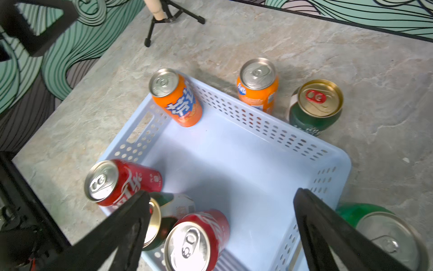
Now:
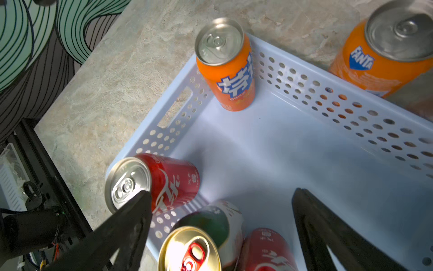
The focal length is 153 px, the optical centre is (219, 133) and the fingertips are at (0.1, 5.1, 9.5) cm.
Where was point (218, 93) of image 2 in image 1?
[171, 114]
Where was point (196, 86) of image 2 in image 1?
[156, 111]
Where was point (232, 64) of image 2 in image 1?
[172, 95]
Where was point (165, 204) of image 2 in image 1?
[129, 191]
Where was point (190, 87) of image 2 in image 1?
[151, 111]
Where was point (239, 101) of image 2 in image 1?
[187, 119]
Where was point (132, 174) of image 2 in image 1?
[105, 171]
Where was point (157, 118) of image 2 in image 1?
[126, 135]
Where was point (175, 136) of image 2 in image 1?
[143, 150]
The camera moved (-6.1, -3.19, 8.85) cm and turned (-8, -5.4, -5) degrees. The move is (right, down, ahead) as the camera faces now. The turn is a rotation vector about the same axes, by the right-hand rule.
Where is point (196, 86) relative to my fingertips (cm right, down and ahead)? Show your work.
Same point in image 1: (156, 111)
Lens distortion: small
With the camera's turn undone = (156, 111) rotated by (8, 5.4, 5) degrees = (174, 85)
Disparity in x = 174 - 196 = -22 px
Pixels from centre = 174 - 219 = -45 px
Depth = (focal length * move right - pixels from centre * move ahead) / disparity = (153 * (-6.1) - (-45) * 8.85) / (-22) = (-933.3 - (-398.25)) / (-22) = -535.05 / (-22) = 24.3 cm
Right of the camera ≈ -3.7 cm
Down from the camera ≈ -7.0 cm
From the fingertips = (right, down, depth) - fingertips = (-3.7, -7.0, 24.3) - (0.1, 5.1, 9.5) = (-3.8, -12.1, 14.8) cm
Between the fingers? no
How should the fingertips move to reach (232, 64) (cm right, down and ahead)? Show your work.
Same point in image 1: (172, 95)
Lens distortion: small
With the camera's turn undone = (172, 95) rotated by (8, 5.4, 5) degrees = (190, 69)
Disparity in x = 190 - 232 = -42 px
Pixels from centre = 190 - 219 = -29 px
Depth = (focal length * move right - pixels from centre * move ahead) / disparity = (153 * (-6.1) - (-29) * 8.85) / (-42) = (-933.3 - (-256.65)) / (-42) = -676.65 / (-42) = 16.1 cm
Right of the camera ≈ 1.4 cm
Down from the camera ≈ -6.9 cm
From the fingertips = (right, down, depth) - fingertips = (1.4, -6.9, 16.1) - (0.1, 5.1, 9.5) = (1.3, -12.0, 6.6) cm
Between the fingers? no
